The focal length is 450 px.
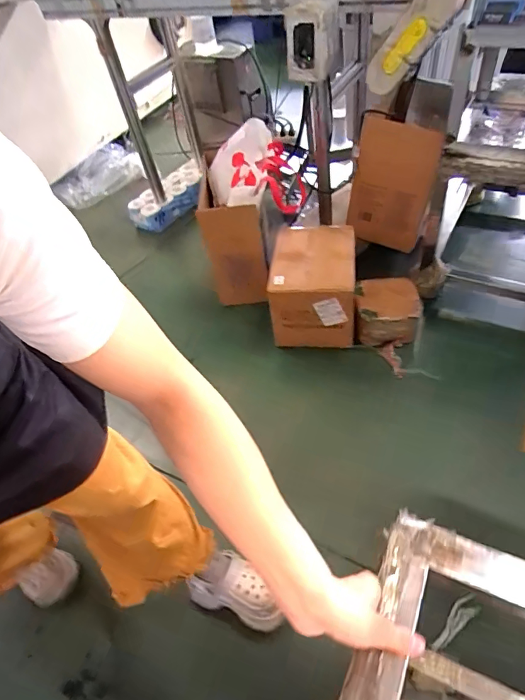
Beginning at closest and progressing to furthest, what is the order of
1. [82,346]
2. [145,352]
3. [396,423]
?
[82,346]
[145,352]
[396,423]

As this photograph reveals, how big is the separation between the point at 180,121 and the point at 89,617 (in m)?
2.08

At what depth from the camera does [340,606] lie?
0.38 metres

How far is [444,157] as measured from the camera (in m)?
1.31

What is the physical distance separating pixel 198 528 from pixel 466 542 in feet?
1.91

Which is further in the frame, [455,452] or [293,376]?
[293,376]

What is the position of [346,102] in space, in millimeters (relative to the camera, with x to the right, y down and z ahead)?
(403, -1184, 2144)

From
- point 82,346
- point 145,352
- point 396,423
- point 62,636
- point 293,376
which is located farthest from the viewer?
point 293,376

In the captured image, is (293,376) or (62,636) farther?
(293,376)

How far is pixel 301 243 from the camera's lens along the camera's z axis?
4.824ft

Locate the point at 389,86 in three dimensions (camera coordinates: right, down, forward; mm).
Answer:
(346, -719, 1221)

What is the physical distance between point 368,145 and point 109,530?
1.36m

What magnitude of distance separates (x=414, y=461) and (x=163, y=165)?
1920 mm

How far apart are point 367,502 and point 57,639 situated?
0.82 meters

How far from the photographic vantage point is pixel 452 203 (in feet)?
5.63

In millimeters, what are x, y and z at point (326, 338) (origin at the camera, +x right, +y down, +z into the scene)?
(209, -38, 1466)

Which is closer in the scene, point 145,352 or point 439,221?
point 145,352

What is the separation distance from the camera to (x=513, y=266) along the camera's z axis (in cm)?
164.9

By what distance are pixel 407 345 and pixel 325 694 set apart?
38.54 inches

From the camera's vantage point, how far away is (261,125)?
153.7 cm

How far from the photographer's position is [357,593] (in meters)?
0.40

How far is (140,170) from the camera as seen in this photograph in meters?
2.30

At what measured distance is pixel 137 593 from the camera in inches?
35.08
